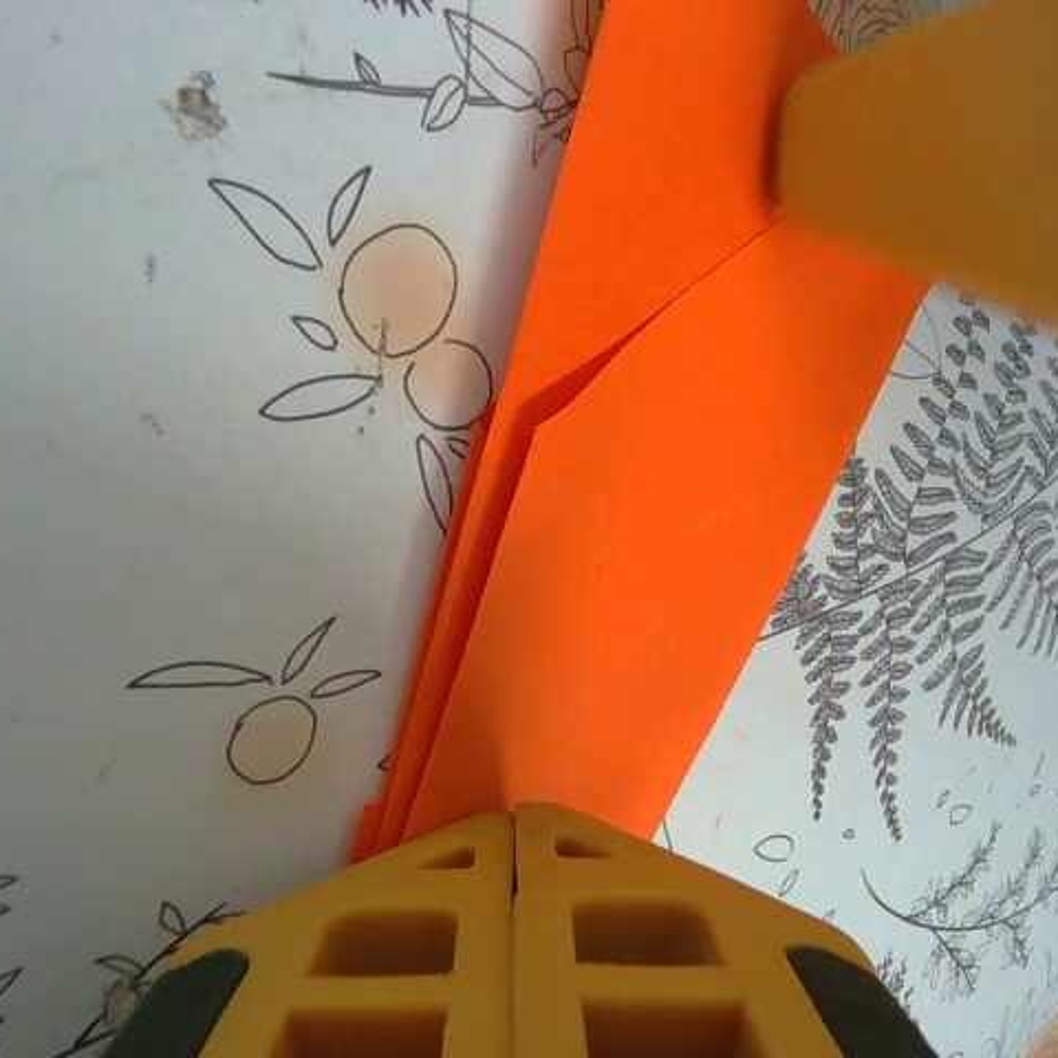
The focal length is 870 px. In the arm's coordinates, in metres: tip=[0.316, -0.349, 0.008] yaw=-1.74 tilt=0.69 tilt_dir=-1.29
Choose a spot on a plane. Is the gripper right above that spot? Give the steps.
Plane: at (682, 486)
Going straight down, the gripper lands at: (498, 842)
Gap right in the picture ≈ 0.025 m
Gap up in the picture ≈ 0.038 m
Picture right, in the arm's axes = (cos(yaw), sin(yaw)) = (cos(-1.74), sin(-1.74)) = (-0.168, -0.986)
Picture up, in the arm's axes = (-sin(yaw), cos(yaw)) = (0.986, -0.168)
Move = gap right × picture right + gap up × picture up = 0.025 × (-0.168, -0.986) + 0.038 × (0.986, -0.168) = (0.033, -0.031) m
Goal = tip + move = (0.316, -0.349) + (0.033, -0.031) = (0.349, -0.380) m
Length of the move = √(0.033² + (-0.031)²) = 0.045 m
Lined up (within 0.02 m)? 0.045 ≥ 0.02, so no
